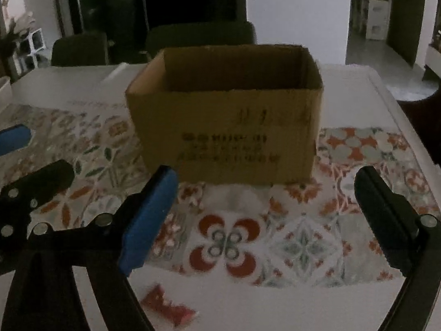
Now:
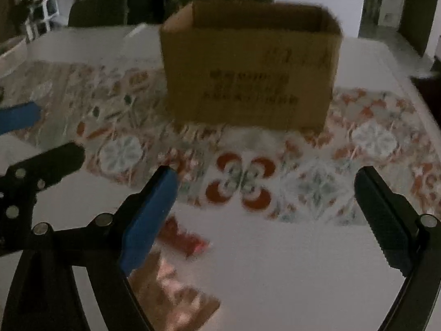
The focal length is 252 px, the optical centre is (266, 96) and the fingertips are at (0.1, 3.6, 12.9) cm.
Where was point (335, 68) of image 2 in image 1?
[317, 122]
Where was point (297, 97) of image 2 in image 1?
[278, 155]
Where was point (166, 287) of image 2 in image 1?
out of view
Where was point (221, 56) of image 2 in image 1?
[193, 120]
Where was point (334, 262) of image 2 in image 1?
[322, 324]
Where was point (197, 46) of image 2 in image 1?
[165, 110]
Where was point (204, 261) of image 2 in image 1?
[193, 330]
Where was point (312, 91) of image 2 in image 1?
[293, 148]
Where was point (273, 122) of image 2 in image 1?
[255, 178]
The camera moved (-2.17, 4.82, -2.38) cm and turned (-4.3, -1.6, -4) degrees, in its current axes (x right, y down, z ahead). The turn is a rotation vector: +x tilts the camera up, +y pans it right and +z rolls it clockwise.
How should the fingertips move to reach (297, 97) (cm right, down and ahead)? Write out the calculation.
Same point in image 1: (278, 155)
Lens distortion: small
Corrected for the turn = (278, 155) rotated by (4.3, 1.6, 4) degrees = (281, 136)
Parallax in y = 136 - 97 = 39 px
Pixels from centre = 136 - 96 = 40 px
Depth = (focal length * move down - pixels from centre * move ahead) / parallax = (252 * 4.82 - 40 * (-2.38)) / 39 = (1214.64 - (-95.2)) / 39 = 1309.84 / 39 = 33.6 cm
Right of the camera = (x - centre x) * depth / focal length = (297 - 266) * 33.6 / 252 = 4.1 cm
Down from the camera = (y - centre y) * depth / focal length = (97 - 96) * 33.6 / 252 = 0.1 cm
From the fingertips = (right, down, depth) - fingertips = (4.1, 0.1, 33.6) - (0.1, 3.6, 12.9) = (4.0, -3.5, 20.7) cm
Between the fingers? no
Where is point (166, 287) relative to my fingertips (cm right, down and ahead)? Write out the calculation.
Same point in image 1: out of view, so can't triangulate
Depth: about 14.7 cm
Right of the camera: about -8.0 cm
Down from the camera: about 15.2 cm
From the fingertips = (right, down, depth) - fingertips = (-8.0, 15.2, 14.7) - (0.1, 3.6, 12.9) = (-8.1, 11.6, 1.8) cm
Between the fingers? no
